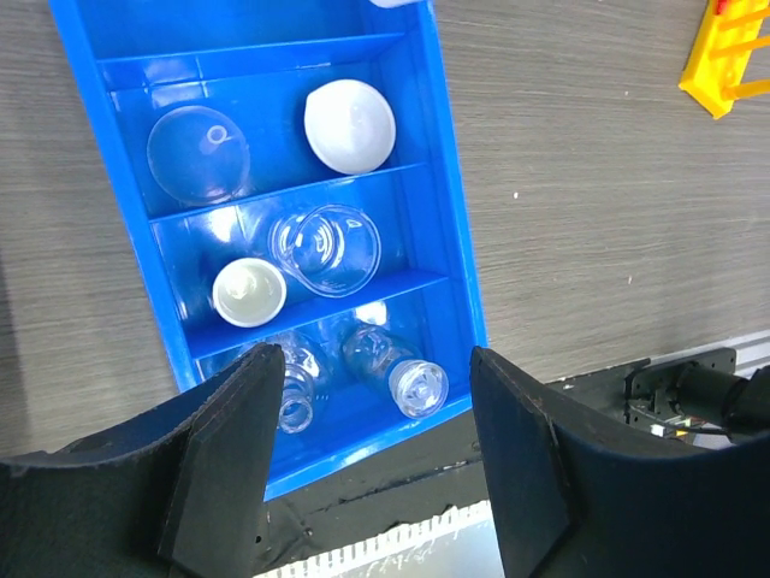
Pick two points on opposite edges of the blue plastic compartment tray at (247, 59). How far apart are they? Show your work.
Physical size ≈ 19.4 cm
Edge pixels: (137, 257), (454, 151)
Size in the image = √((454 - 137)² + (257 - 151)²) = 334 px
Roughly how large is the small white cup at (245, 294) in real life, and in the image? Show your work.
Physical size ≈ 4.5 cm
Edge pixels: (223, 317), (274, 266)
Size in the image = √((274 - 223)² + (317 - 266)²) = 72 px
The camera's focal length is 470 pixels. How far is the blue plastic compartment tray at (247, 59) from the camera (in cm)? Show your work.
Depth = focal length × physical size / size in the image = 470 × 19.4 / 334 = 27.3 cm
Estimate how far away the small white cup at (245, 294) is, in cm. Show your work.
Depth = focal length × physical size / size in the image = 470 × 4.5 / 72 = 29.4 cm
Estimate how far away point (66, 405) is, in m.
0.304
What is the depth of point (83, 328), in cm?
30.1
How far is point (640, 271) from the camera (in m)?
0.523
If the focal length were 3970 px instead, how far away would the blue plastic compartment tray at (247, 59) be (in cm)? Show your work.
Depth = focal length × physical size / size in the image = 3970 × 19.4 / 334 = 230.6 cm
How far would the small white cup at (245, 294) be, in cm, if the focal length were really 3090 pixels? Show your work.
Depth = focal length × physical size / size in the image = 3090 × 4.5 / 72 = 193.1 cm
